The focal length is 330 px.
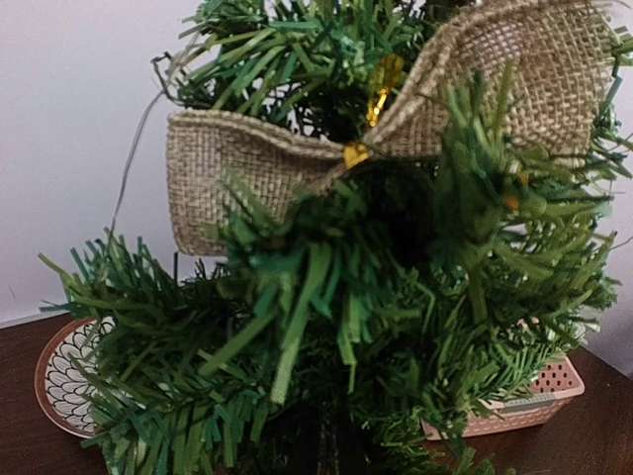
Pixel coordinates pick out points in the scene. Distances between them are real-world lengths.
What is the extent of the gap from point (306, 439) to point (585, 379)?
0.595 m

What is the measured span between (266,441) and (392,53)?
11.9 centimetres

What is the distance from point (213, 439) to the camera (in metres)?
0.075

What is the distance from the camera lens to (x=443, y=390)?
77 mm

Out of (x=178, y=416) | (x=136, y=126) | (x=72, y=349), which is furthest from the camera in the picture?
(x=136, y=126)

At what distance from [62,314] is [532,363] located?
570mm

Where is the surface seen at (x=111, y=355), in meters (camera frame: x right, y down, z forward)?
(-0.061, 0.031, 0.078)

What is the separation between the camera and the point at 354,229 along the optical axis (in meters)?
0.064

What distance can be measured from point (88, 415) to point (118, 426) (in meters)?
0.318

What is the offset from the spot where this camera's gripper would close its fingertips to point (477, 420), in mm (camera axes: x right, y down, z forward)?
(162, 132, 207)

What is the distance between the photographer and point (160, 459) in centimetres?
6.3

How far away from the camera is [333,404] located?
0.304 ft

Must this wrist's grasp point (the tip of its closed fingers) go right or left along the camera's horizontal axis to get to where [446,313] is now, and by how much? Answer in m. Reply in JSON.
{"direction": "right", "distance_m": 0.028}

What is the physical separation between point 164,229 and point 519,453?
602mm

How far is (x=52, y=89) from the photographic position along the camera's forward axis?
0.300 m

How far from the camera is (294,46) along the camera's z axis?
2.95 inches

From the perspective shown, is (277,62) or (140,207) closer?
(277,62)

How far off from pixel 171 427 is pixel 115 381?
2.0 centimetres

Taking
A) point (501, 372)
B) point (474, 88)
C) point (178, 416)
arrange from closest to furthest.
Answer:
point (474, 88) → point (178, 416) → point (501, 372)

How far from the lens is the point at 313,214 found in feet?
0.204

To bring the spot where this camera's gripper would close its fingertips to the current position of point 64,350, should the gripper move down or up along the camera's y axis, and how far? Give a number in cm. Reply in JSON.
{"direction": "down", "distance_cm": 7.5}

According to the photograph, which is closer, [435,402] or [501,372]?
[435,402]

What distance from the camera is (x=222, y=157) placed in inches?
3.08

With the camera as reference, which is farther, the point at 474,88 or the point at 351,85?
the point at 351,85

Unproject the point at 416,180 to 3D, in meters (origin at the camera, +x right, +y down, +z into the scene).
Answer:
(0.018, -0.013, 0.063)

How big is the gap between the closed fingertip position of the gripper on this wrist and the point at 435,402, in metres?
0.034

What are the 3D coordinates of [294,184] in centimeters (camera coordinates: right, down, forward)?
(-0.7, -1.5, 7.7)
